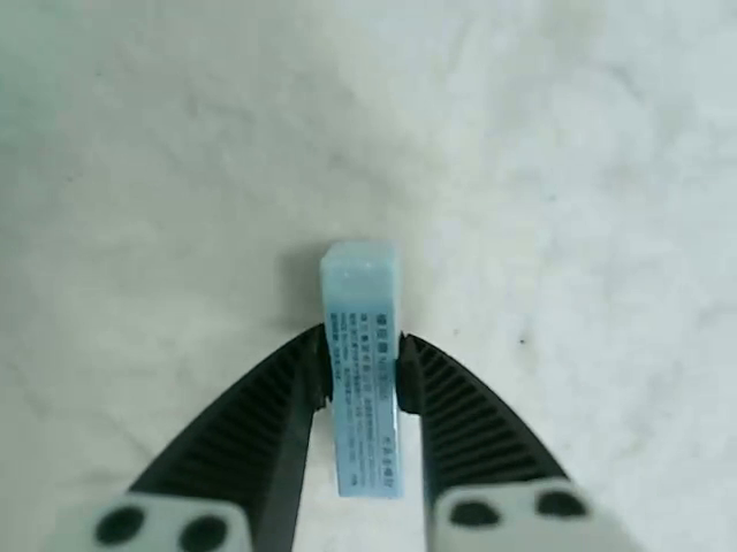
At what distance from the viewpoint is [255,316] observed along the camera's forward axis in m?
0.130

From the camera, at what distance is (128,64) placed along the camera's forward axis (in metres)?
0.114

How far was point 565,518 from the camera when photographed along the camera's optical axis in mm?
73

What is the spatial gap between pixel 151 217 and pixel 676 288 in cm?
12.9

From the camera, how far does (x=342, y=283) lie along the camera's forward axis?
4.50 inches

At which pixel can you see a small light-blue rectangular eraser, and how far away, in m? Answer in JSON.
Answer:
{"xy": [358, 298], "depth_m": 0.115}

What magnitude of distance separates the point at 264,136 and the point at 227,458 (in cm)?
7.0

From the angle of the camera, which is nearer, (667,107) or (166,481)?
(166,481)

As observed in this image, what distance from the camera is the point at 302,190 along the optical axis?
0.122m

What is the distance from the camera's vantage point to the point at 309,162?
0.395ft

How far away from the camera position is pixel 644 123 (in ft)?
0.387

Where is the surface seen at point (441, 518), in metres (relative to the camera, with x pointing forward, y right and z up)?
(0.073, 0.009, -0.034)

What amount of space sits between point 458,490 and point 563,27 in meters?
0.097

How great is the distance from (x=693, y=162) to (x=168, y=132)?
12.1 centimetres

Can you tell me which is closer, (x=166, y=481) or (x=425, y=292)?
(x=166, y=481)

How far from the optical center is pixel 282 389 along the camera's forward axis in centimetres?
10.6

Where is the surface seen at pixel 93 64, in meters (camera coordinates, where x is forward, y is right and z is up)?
(0.114, -0.063, 0.047)

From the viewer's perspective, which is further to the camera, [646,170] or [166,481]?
[646,170]
